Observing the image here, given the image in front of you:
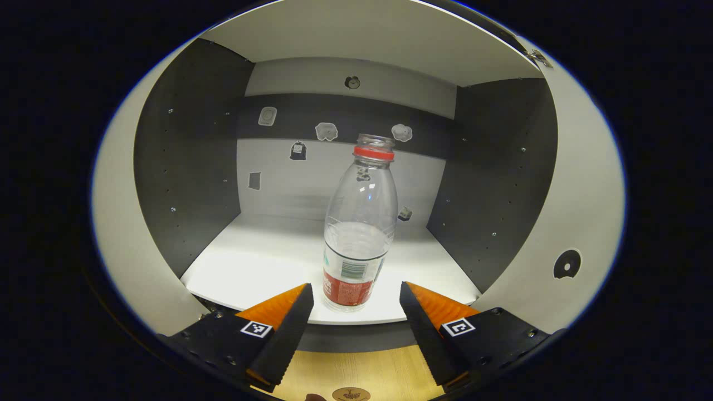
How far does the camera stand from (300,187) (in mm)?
378

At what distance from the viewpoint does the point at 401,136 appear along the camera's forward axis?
0.346m

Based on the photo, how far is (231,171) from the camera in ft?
1.035

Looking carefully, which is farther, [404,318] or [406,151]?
[406,151]

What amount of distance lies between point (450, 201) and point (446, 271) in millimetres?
173

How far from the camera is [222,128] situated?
0.238 meters

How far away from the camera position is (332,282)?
0.511 ft

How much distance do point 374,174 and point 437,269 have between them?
266mm

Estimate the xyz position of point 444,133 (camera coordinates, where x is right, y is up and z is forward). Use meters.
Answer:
(0.204, 0.181, 0.348)

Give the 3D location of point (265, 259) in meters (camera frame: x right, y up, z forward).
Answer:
(-0.150, -0.107, 0.253)

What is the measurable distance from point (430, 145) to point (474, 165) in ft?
0.394

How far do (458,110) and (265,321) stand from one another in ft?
1.628

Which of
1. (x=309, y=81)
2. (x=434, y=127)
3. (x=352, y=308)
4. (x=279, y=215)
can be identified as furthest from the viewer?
(x=279, y=215)

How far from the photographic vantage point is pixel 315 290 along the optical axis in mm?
213

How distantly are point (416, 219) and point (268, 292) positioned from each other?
38.4 cm

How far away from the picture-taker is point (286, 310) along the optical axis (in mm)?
93

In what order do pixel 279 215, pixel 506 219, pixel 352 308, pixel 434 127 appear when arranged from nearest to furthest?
pixel 352 308
pixel 506 219
pixel 434 127
pixel 279 215

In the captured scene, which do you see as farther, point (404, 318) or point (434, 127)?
point (434, 127)

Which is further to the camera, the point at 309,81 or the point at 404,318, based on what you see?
the point at 309,81

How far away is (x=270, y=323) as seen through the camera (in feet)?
0.244

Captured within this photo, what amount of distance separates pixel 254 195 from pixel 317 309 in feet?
1.059

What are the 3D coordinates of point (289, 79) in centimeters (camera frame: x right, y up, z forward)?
(-13.9, 29.2, 26.7)

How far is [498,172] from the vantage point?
0.709 feet
